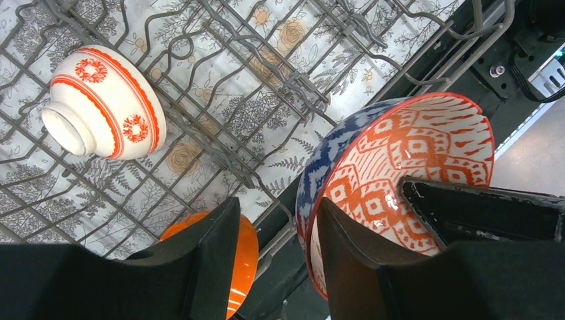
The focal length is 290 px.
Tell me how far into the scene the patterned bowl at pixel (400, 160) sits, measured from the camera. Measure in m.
0.179 m
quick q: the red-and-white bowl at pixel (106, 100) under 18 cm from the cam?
No
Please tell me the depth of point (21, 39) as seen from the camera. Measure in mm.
308 mm
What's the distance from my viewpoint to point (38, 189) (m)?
0.337 m
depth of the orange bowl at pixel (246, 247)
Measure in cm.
26.1 cm
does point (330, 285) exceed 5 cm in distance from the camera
Yes
